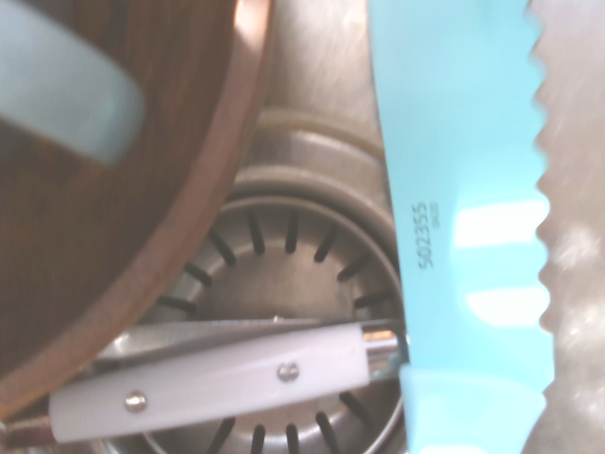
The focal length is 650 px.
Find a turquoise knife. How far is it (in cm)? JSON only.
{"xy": [462, 154], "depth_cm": 18.0}
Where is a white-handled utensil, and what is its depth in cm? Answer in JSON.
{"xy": [225, 379], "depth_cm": 15.9}
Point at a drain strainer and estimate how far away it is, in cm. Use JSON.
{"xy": [300, 252], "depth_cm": 19.0}
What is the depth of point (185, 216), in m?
0.116
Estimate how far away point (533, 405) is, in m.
0.174
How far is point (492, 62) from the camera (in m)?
0.181
